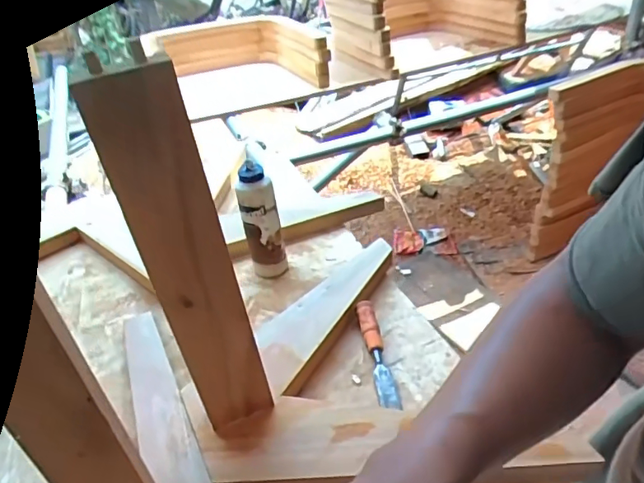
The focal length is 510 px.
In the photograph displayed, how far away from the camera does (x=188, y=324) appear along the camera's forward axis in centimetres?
51.2

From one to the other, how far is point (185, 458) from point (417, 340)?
34.1 cm

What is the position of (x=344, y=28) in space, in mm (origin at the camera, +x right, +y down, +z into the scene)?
(70, -654, 1578)

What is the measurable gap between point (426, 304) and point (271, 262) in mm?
1232

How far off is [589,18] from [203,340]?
2147mm

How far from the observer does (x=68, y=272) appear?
89.5 centimetres

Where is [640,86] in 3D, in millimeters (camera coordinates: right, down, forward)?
(1109, -538, 1790)

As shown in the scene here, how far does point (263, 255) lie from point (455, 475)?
0.59 meters

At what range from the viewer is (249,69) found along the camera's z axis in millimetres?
1756

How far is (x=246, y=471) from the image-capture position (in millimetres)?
554

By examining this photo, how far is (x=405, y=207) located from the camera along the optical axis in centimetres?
247.0

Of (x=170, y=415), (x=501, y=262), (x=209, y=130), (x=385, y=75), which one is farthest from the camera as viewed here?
(x=501, y=262)

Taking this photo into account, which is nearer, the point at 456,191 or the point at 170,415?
the point at 170,415

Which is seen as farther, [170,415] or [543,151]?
[543,151]

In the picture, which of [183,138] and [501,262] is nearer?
[183,138]

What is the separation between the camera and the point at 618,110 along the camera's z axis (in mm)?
1801

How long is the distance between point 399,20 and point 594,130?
79.8 centimetres

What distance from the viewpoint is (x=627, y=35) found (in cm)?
179.3

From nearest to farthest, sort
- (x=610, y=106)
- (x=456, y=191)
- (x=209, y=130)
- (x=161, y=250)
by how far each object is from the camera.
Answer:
(x=161, y=250), (x=209, y=130), (x=610, y=106), (x=456, y=191)

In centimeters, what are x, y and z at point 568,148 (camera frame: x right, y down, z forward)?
(84.8, -31.9, 176.6)

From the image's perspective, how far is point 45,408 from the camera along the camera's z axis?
0.938 feet

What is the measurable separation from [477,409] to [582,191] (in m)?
1.84

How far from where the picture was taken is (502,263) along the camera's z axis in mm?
2088
